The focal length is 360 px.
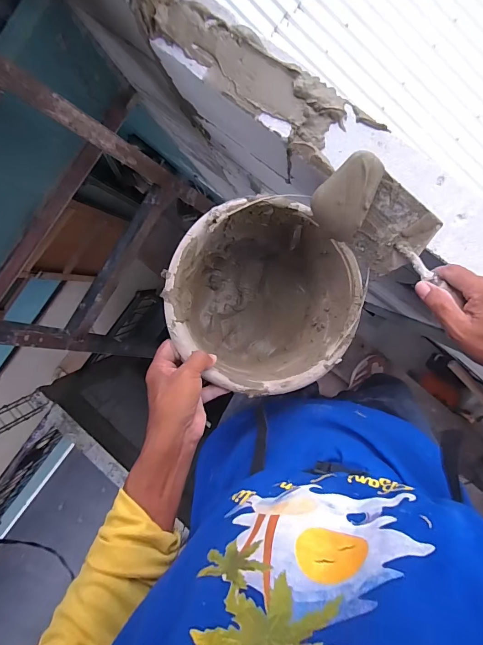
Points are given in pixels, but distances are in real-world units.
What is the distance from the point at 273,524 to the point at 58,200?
1.014 metres

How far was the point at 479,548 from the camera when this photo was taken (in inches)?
9.66

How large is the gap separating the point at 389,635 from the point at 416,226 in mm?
371

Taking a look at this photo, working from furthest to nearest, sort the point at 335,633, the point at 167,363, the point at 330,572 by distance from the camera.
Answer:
1. the point at 167,363
2. the point at 330,572
3. the point at 335,633

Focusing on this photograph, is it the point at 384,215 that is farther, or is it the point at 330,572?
the point at 384,215

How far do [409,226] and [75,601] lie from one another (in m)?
0.511

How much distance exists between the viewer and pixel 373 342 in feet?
5.309

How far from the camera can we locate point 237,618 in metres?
0.207

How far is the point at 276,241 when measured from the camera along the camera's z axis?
0.607 meters

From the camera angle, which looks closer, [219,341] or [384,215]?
[384,215]

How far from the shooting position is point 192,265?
504mm

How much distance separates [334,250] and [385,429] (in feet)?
0.903

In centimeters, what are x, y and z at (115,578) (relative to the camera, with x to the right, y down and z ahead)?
(-11.7, 23.8, 35.9)

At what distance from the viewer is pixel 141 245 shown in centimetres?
78.2

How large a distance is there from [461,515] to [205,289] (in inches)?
18.80

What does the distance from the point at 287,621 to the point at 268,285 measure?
20.23 inches

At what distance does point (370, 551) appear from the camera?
0.238 m

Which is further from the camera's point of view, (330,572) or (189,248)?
(189,248)

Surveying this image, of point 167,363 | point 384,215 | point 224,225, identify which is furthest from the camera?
point 224,225

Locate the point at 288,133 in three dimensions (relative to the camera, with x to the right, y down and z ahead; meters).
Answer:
(0.068, -0.271, 0.488)

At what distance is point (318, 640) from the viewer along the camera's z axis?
193 mm

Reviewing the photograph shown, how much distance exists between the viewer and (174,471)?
40.2cm

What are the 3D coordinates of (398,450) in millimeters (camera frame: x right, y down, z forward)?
(206, 164, 470)
